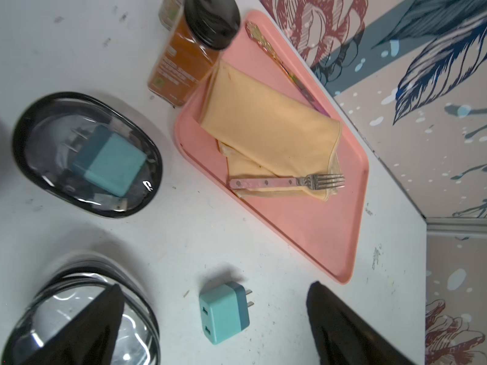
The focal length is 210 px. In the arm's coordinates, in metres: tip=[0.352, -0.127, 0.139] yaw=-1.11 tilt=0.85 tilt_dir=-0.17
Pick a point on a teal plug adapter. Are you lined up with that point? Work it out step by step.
Teal plug adapter: pixel (225, 306)
Where the gripper would land if lowered straight down: (142, 255)
Offset right in the picture ~ 0.076 m
Offset up in the picture ~ -0.049 m
Picture right, in the arm's axes = (cos(yaw), sin(yaw)) = (cos(-1.11), sin(-1.11)) = (0.445, -0.896)
Picture up, in the arm's axes = (-sin(yaw), cos(yaw)) = (0.896, 0.445)
Move = offset right * picture right + offset up * picture up = 0.076 * (0.445, -0.896) + (-0.049) * (0.896, 0.445) = (-0.010, -0.090) m
New position = tip + move = (0.352, -0.127) + (-0.010, -0.090) = (0.342, -0.217) m
Length of the move = sqrt((-0.010)**2 + (-0.090)**2) = 0.091 m
Lined up (within 0.02 m)? 0.091 >= 0.02, so no
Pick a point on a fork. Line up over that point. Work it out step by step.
Fork: pixel (316, 181)
Where the gripper would land if lowered straight down: (142, 255)
Offset right in the picture ~ 0.269 m
Offset up in the picture ~ 0.087 m
Picture right, in the arm's axes = (cos(yaw), sin(yaw)) = (cos(-1.11), sin(-1.11)) = (0.445, -0.896)
Picture up, in the arm's axes = (-sin(yaw), cos(yaw)) = (0.896, 0.445)
Move = offset right * picture right + offset up * picture up = 0.269 * (0.445, -0.896) + 0.087 * (0.896, 0.445) = (0.198, -0.202) m
New position = tip + move = (0.352, -0.127) + (0.198, -0.202) = (0.550, -0.329) m
Length of the move = sqrt(0.198**2 + (-0.202)**2) = 0.283 m
Lined up before moving (within 0.02 m)? 0.283 >= 0.02, so no
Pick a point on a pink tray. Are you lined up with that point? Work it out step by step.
Pink tray: pixel (318, 226)
Where the gripper would land if lowered straight down: (142, 255)
Offset right in the picture ~ 0.280 m
Offset up in the picture ~ 0.020 m
Picture right, in the arm's axes = (cos(yaw), sin(yaw)) = (cos(-1.11), sin(-1.11)) = (0.445, -0.896)
Picture up, in the arm's axes = (-sin(yaw), cos(yaw)) = (0.896, 0.445)
Move = offset right * picture right + offset up * picture up = 0.280 * (0.445, -0.896) + 0.020 * (0.896, 0.445) = (0.143, -0.242) m
New position = tip + move = (0.352, -0.127) + (0.143, -0.242) = (0.495, -0.369) m
Length of the move = sqrt(0.143**2 + (-0.242)**2) = 0.281 m
Lined up (within 0.02 m)? 0.281 >= 0.02, so no
